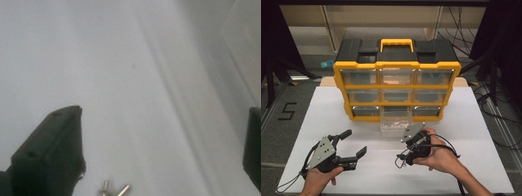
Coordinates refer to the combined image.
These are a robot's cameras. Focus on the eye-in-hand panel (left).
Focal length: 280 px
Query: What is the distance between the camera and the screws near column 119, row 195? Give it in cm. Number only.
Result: 18.0
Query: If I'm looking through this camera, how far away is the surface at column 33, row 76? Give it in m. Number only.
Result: 0.206
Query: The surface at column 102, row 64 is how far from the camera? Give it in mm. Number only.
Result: 213
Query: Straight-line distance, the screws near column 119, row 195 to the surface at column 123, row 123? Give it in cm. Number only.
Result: 4.8
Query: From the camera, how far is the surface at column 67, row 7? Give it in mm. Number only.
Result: 229
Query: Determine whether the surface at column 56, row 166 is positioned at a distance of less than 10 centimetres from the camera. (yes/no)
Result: Yes.
